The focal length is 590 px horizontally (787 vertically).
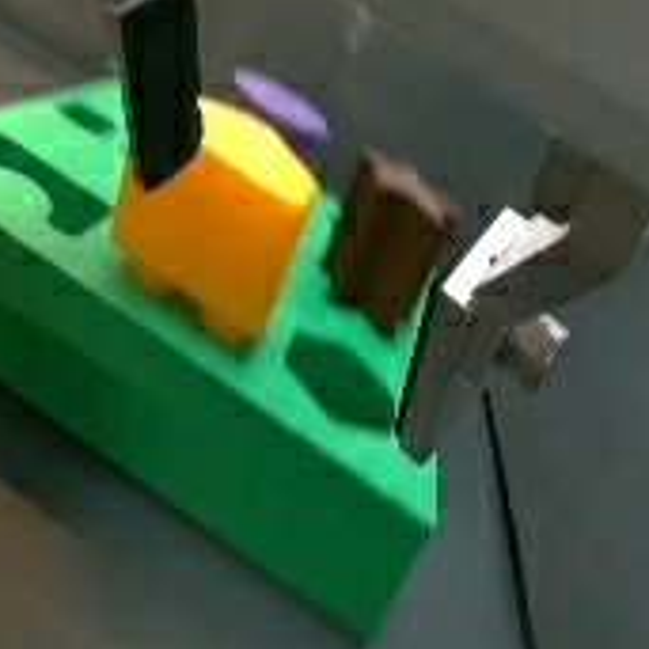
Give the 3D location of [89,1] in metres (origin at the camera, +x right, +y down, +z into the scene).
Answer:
(-0.203, -0.209, 0.506)

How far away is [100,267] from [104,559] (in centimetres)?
8.1

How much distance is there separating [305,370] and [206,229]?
0.082 metres

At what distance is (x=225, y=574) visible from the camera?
214mm

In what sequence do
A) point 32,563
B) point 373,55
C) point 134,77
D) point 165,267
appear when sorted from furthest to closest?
point 373,55 → point 165,267 → point 32,563 → point 134,77

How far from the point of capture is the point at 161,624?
186 millimetres

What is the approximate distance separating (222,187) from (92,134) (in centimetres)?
13.8

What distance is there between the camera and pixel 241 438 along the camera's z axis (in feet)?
0.689

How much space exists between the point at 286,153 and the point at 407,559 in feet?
0.400

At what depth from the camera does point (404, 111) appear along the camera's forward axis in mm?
514

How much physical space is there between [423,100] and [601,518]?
0.302 metres

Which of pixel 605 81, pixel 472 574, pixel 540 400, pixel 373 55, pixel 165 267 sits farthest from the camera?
pixel 373 55

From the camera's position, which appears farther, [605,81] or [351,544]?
[351,544]

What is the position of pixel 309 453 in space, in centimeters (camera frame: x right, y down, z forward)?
(-0.6, 3.4, 20.7)

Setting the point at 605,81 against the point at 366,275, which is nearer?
the point at 605,81

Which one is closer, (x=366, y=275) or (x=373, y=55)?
(x=366, y=275)

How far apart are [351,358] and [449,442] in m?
0.127

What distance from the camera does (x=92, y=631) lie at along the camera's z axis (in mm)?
173

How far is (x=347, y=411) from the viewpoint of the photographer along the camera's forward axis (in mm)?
273

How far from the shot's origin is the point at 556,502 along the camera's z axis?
1.062 feet

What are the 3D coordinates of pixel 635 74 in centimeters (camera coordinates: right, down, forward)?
(2.9, -1.8, 6.1)

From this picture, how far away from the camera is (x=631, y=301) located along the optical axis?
0.448 m

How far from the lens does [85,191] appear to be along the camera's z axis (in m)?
0.255
